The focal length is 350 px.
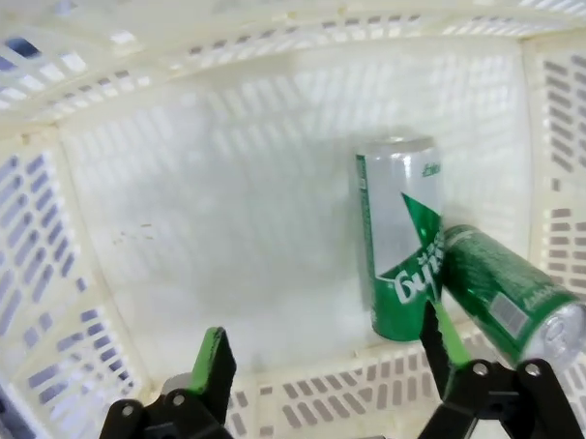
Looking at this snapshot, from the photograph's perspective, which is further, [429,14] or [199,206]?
[199,206]

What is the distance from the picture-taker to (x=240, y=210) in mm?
236

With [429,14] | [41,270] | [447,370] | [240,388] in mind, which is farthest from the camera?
[240,388]

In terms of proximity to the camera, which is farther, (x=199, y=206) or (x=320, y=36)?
(x=199, y=206)

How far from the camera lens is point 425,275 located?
202mm

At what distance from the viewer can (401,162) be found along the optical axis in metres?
0.184

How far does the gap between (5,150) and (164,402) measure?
0.172 meters

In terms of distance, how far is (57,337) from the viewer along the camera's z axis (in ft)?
0.565

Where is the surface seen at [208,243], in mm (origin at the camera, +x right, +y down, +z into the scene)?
(-60, 16, 241)

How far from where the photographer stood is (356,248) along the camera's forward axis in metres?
0.249

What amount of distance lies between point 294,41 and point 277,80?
34mm

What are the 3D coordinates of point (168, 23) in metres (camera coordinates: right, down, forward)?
(-0.041, -0.066, 0.100)

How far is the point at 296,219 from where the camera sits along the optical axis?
0.240m

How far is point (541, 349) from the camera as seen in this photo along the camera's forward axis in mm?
130

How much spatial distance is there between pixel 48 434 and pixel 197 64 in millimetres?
228

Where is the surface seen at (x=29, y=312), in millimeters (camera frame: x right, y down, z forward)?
(-149, 50, 153)

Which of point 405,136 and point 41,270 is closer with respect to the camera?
point 41,270

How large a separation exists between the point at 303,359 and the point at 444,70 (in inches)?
9.75

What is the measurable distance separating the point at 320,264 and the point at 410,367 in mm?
108

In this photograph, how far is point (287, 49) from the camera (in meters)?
0.201

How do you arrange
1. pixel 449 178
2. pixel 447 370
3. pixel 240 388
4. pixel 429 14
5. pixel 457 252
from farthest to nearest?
pixel 240 388 > pixel 449 178 > pixel 457 252 > pixel 429 14 > pixel 447 370

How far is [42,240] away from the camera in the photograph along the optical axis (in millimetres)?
180
